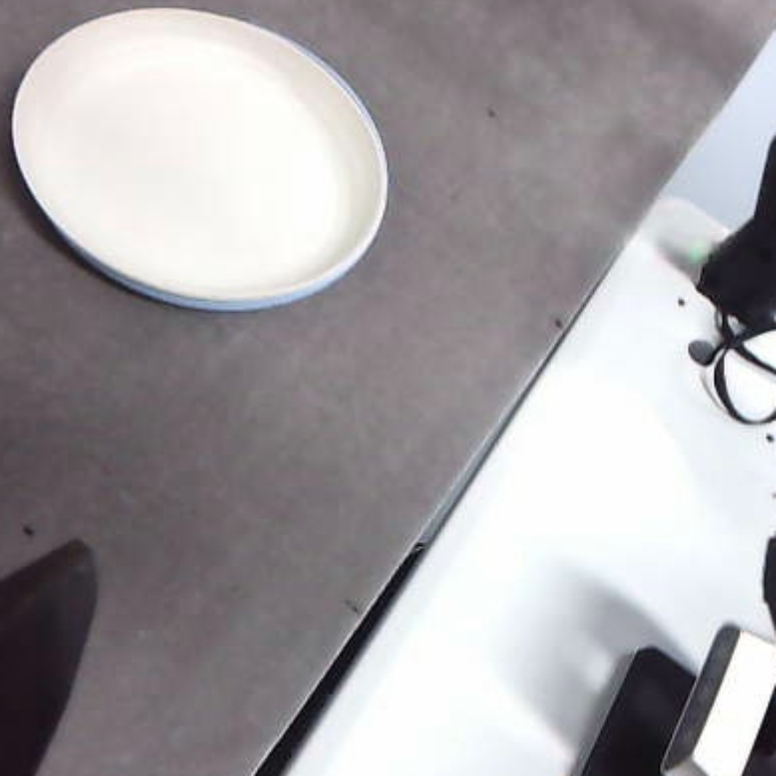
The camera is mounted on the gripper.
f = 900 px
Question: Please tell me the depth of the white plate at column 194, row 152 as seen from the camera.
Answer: 53.3cm.

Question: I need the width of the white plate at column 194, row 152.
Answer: 20.3cm.

